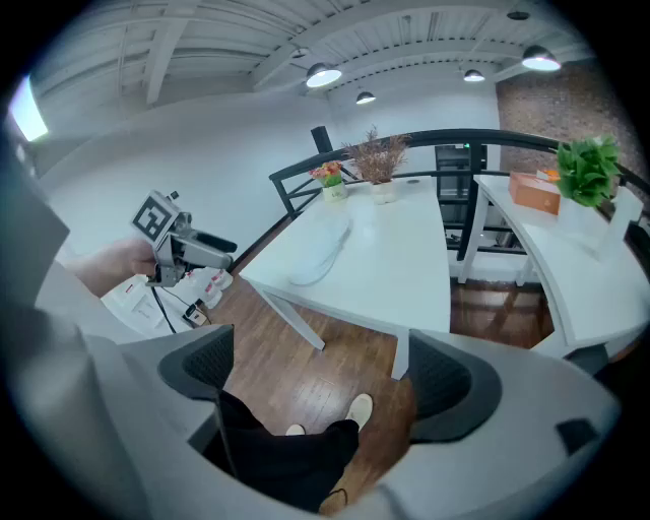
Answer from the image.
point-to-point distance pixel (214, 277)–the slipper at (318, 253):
2.09 metres
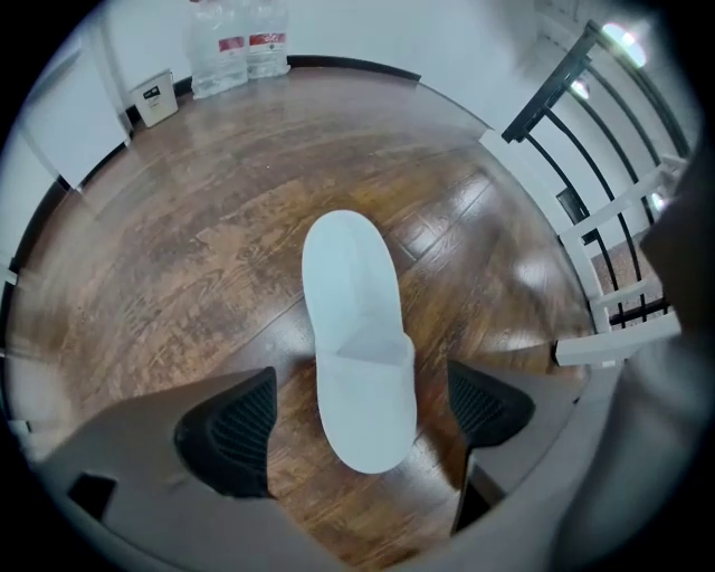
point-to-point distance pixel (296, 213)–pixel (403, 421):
0.32 metres
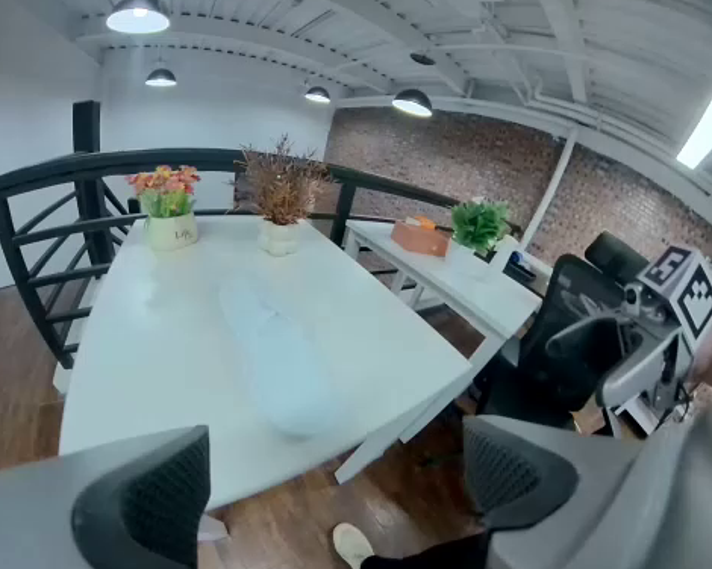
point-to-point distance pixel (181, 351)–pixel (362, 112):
6.87 metres
